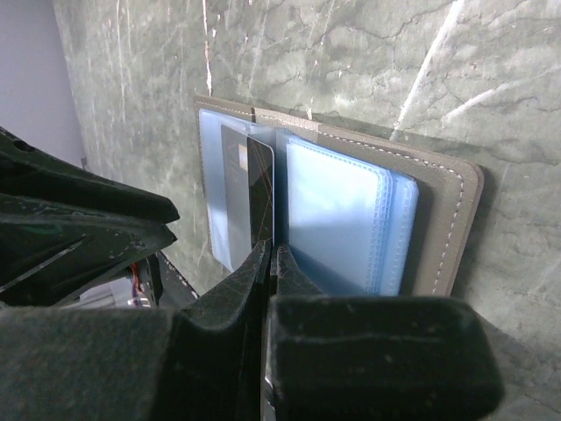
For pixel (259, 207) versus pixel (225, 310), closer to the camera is pixel (225, 310).
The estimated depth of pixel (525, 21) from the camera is 7.3 cm.
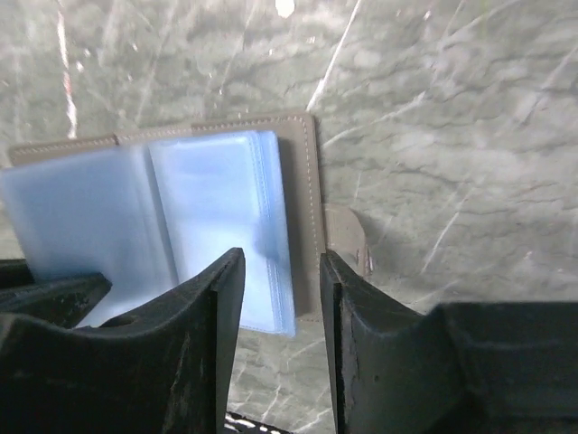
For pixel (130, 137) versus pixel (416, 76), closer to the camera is pixel (416, 76).
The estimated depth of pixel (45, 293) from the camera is 14.7 cm.
